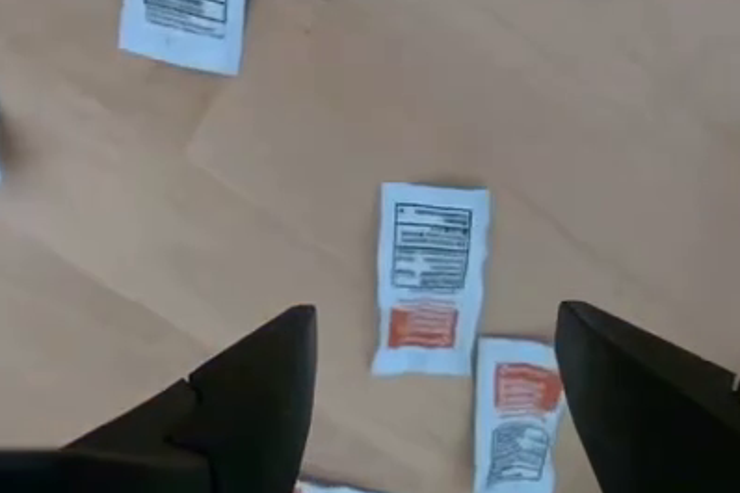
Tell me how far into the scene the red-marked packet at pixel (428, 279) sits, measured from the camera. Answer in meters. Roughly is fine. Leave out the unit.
0.18
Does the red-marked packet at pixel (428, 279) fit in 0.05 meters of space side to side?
Yes.
